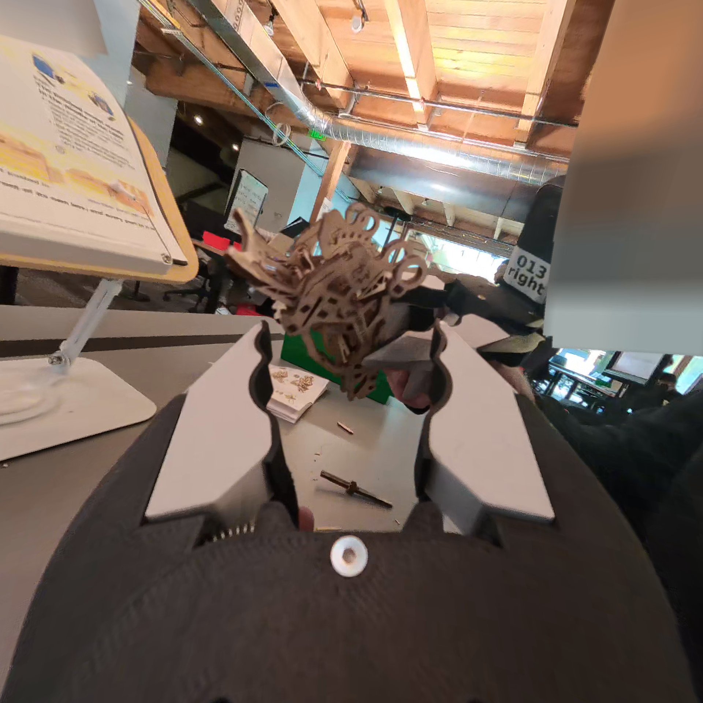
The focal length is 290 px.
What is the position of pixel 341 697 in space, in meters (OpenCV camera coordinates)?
(-0.001, 0.043, 0.036)

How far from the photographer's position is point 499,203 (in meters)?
3.961

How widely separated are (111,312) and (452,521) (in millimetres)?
726

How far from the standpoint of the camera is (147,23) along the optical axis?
14.889 ft

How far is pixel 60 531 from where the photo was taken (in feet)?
0.664

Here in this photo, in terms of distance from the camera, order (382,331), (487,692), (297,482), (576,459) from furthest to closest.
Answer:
1. (297,482)
2. (382,331)
3. (576,459)
4. (487,692)

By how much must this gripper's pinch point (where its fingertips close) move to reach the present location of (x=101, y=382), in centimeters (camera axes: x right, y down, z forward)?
(-30.7, 5.3, 21.0)

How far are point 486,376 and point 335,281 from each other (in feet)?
0.223

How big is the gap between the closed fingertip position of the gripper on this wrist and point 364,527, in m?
0.249

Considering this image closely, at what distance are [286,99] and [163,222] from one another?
453.6 cm

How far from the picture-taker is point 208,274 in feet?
9.770

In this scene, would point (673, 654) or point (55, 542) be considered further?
point (55, 542)

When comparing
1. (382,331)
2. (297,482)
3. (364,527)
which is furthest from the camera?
(297,482)

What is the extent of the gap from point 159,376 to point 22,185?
10.19 inches

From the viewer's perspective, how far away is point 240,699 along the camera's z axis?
0.036 metres

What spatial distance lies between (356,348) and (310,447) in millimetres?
292

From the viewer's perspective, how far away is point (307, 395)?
524 mm

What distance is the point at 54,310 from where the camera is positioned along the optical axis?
0.501 meters

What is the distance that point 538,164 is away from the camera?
128.41 inches

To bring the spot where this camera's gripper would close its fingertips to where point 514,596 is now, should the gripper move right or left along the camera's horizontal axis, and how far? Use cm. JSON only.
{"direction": "right", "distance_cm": 2.5}

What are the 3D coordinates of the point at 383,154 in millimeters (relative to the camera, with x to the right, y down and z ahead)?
(489, -3004, 4502)

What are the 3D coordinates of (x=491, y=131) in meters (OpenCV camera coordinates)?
(1.770, -2.771, 3.717)

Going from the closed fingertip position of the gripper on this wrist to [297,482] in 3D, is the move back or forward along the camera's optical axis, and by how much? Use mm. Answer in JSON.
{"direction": "forward", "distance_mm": 176}

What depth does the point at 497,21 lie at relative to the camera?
8.674ft

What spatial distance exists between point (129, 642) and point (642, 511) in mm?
417

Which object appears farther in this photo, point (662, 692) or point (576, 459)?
point (576, 459)
